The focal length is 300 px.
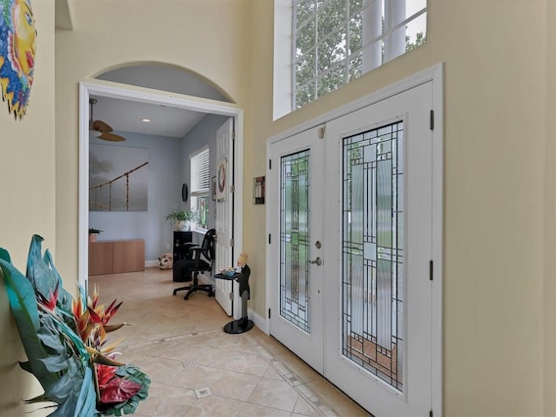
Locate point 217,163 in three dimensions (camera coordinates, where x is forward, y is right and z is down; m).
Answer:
(4.22, -0.85, -0.63)

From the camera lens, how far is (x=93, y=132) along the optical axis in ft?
19.0

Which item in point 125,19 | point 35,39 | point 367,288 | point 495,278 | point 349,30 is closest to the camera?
point 35,39

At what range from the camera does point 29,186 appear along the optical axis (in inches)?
42.8

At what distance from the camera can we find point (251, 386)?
2.24 metres

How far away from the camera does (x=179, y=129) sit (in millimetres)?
6374

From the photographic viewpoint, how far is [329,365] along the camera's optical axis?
2.29m

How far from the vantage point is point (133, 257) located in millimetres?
6148

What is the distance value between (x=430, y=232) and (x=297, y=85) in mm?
2130

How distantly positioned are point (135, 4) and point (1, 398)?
333 cm

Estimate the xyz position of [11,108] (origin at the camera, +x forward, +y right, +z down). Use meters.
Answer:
(0.88, -0.79, -0.30)

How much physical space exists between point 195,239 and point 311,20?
4.34 m

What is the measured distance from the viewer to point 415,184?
5.51 feet

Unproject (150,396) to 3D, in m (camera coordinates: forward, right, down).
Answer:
(2.08, -0.89, 1.31)

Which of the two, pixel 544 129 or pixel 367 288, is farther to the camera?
pixel 367 288

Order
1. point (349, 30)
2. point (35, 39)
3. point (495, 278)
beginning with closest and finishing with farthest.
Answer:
point (35, 39) < point (495, 278) < point (349, 30)

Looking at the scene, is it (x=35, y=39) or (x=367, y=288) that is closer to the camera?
(x=35, y=39)

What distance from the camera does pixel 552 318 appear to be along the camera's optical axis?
1.16 m

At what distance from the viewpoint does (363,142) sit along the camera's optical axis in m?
2.04

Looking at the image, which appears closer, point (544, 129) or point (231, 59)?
point (544, 129)

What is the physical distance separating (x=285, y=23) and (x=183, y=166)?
15.1ft

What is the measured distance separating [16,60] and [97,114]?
523 centimetres

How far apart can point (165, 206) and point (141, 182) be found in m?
0.75
